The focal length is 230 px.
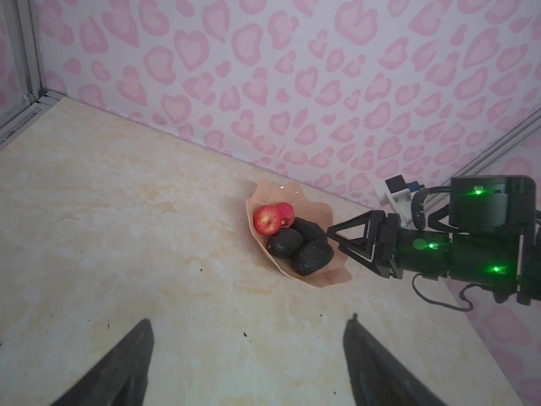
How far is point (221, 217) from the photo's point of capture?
0.467 meters

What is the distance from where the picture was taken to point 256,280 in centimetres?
41.3

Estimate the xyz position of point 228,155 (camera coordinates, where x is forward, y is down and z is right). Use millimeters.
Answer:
(655, -129, -126)

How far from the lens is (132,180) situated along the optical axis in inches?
16.12

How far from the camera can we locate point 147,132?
0.513 meters

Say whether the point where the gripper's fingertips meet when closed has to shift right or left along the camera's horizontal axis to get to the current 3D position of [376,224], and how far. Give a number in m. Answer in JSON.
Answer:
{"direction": "right", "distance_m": 0.159}

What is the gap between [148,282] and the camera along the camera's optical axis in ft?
1.033

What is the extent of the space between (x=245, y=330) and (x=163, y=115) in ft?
1.631

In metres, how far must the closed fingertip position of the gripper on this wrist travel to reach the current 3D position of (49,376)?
0.272

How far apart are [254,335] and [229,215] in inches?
8.66

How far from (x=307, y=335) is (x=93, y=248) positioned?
14.31 inches

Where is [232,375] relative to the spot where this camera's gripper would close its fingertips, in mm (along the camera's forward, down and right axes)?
(207, 165, -41)

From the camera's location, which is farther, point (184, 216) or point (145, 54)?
point (145, 54)

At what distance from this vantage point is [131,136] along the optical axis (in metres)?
0.479

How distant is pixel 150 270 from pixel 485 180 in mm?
439

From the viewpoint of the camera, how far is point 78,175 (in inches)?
14.18

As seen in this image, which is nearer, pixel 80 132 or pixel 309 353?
pixel 309 353

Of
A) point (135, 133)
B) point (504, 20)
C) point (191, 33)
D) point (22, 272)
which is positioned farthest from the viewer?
point (504, 20)

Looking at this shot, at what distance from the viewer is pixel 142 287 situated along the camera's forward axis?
1.009 feet

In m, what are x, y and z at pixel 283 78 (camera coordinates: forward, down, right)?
(0.544, -0.275, 0.028)

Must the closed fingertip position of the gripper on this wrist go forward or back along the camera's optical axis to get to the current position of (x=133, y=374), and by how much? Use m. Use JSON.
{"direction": "back", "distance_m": 0.019}

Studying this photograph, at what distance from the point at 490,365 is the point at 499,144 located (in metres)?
0.568

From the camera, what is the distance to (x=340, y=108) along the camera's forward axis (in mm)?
616

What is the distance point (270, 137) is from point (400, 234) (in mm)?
409

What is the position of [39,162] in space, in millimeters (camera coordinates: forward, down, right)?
(337, -63, -384)

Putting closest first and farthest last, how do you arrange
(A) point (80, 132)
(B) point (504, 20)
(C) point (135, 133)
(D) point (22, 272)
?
(D) point (22, 272) → (A) point (80, 132) → (C) point (135, 133) → (B) point (504, 20)
